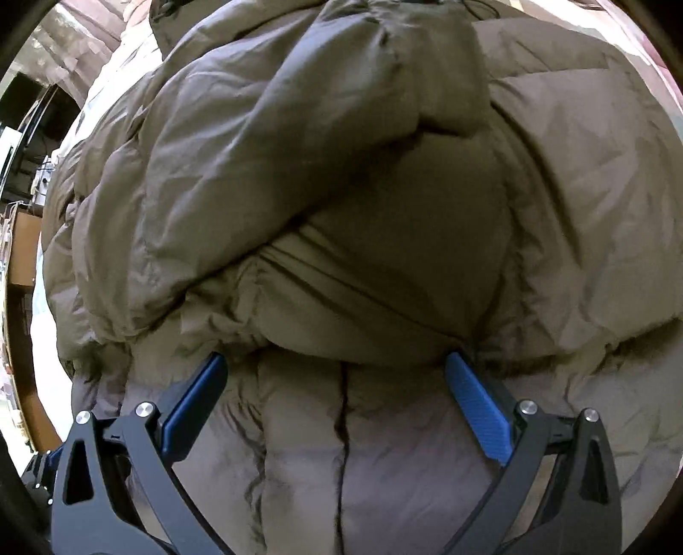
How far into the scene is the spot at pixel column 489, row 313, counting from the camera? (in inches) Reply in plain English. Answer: The spot at pixel column 489, row 313 is at a depth of 4.0 in.
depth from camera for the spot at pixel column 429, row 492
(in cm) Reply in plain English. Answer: From the viewpoint of this photo, the spot at pixel column 429, row 492 is 7.9 cm away.
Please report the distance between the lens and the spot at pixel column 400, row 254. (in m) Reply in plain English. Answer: From the lens, the spot at pixel column 400, row 254 is about 0.096 m away.
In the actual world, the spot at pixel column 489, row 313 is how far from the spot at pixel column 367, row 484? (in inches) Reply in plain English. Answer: The vector from the spot at pixel column 489, row 313 to the spot at pixel column 367, row 484 has a length of 3.6 in.
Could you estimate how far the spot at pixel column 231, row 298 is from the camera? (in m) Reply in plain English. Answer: The spot at pixel column 231, row 298 appears at a camera distance of 0.110 m.
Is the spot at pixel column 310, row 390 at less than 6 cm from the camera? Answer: No.
